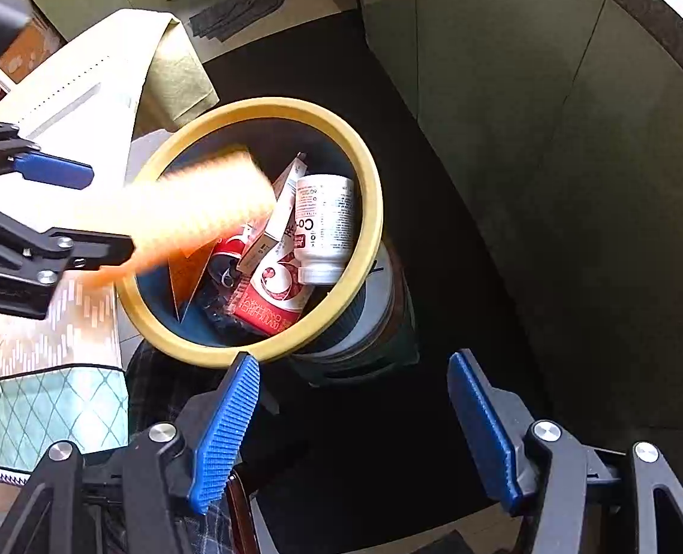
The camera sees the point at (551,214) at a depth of 47.1 centimeters.
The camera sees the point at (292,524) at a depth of 77.5 centimeters.
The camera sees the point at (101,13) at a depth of 119.2 centimeters.
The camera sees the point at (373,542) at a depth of 73.3 centimeters.
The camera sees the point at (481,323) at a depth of 81.1 centimeters.
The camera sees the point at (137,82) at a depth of 33.9 centimeters.
